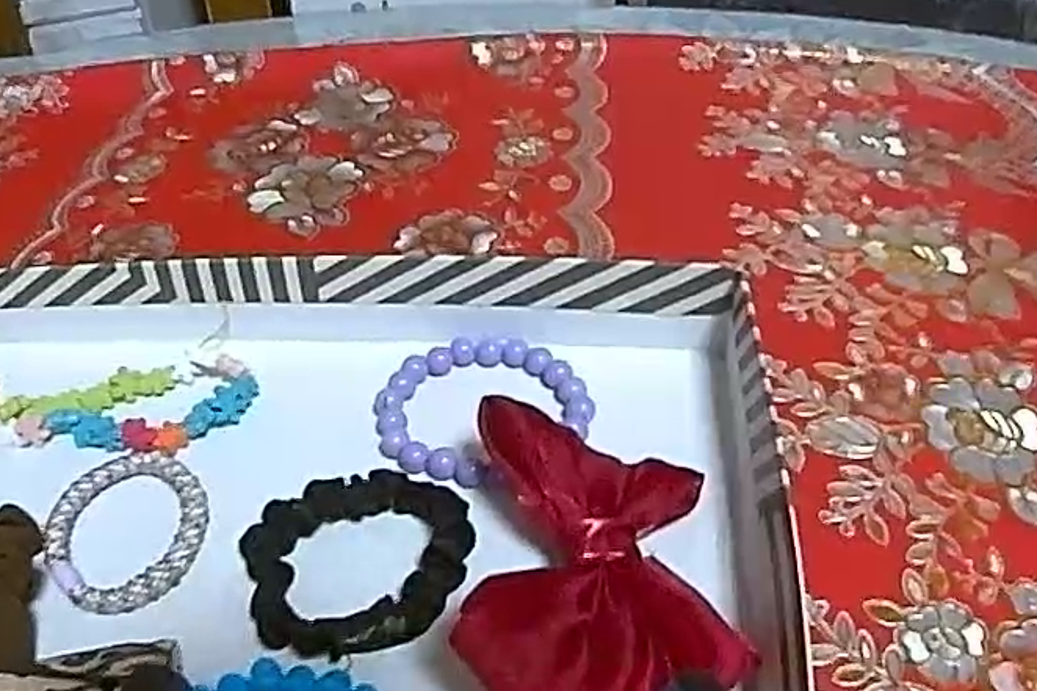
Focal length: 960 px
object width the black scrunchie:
6 centimetres
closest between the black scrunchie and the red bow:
The red bow
